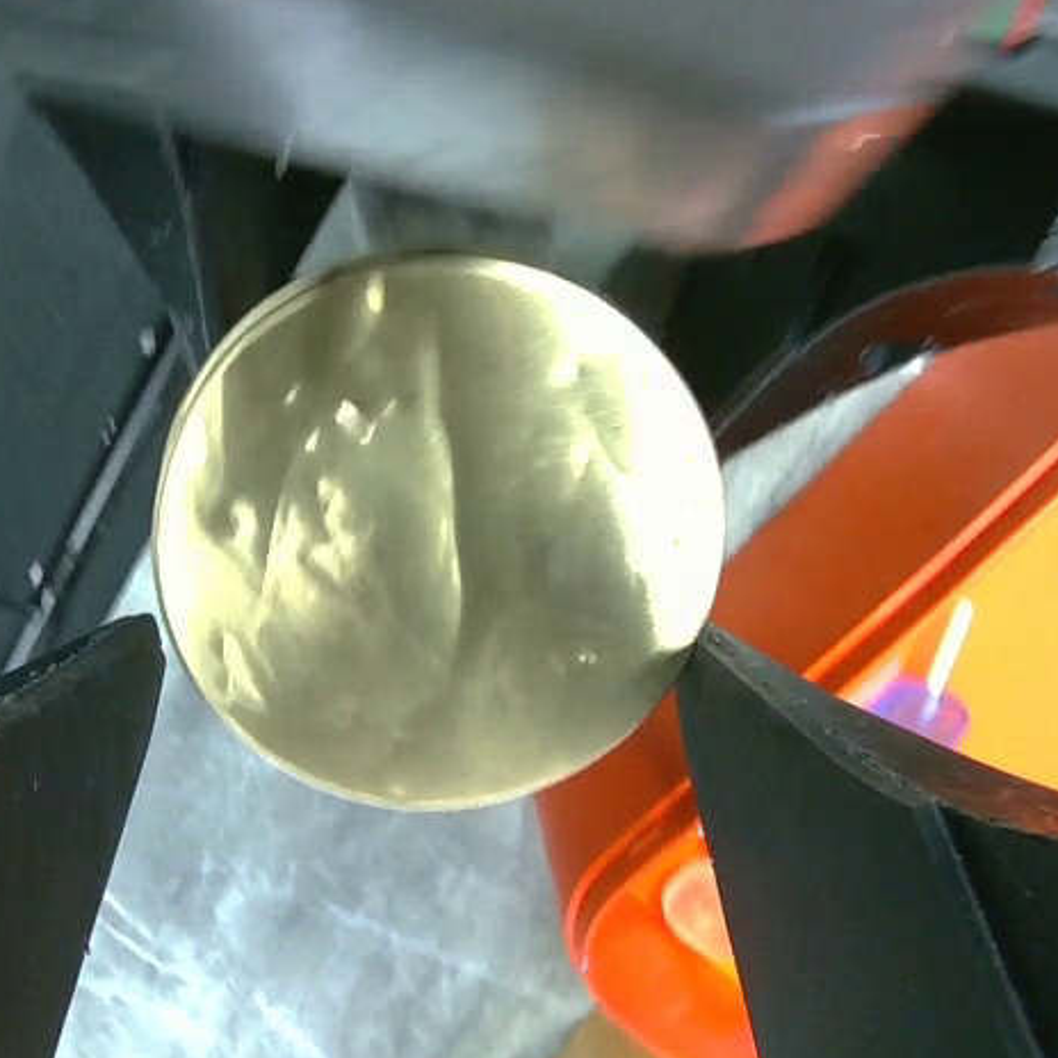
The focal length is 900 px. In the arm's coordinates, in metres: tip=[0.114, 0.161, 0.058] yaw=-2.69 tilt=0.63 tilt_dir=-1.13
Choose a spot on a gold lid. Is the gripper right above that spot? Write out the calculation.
Gold lid: pixel (441, 500)
Going straight down, the gripper lands at: (410, 642)
Error right in the picture ≈ 0.005 m
Error up in the picture ≈ 0.027 m
Picture right, in the arm's axes = (cos(yaw), sin(yaw)) = (cos(-2.69), sin(-2.69)) = (-0.900, -0.436)
Picture up, in the arm's axes = (-sin(yaw), cos(yaw)) = (0.436, -0.900)
Move = error right × picture right + error up × picture up = 0.005 × (-0.900, -0.436) + 0.027 × (0.436, -0.900) = (0.007, -0.026) m
Goal = tip + move = (0.114, 0.161) + (0.007, -0.026) = (0.121, 0.135) m
Length of the move = √(0.007² + (-0.026)²) = 0.027 m
Lined up (within 0.02 m)? 0.027 ≥ 0.02, so no
